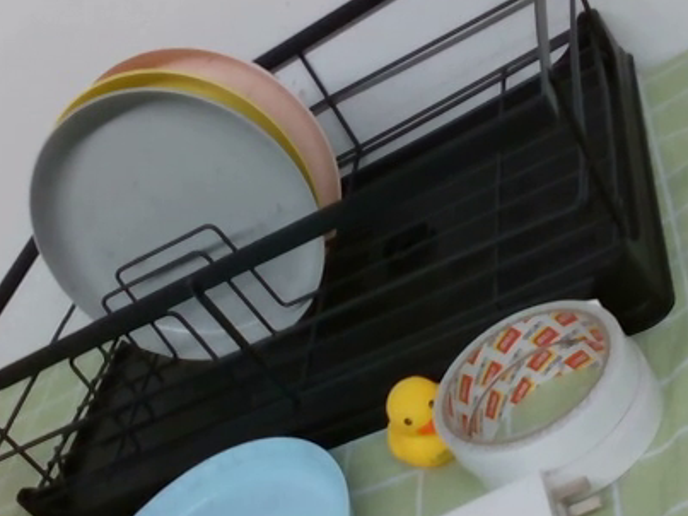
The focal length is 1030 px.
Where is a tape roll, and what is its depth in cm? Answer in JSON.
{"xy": [552, 395], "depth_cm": 50.4}
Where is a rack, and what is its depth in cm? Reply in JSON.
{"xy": [502, 199], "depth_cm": 62.2}
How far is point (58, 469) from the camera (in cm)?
69.6
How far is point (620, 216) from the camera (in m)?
0.509
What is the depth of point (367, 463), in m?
0.520
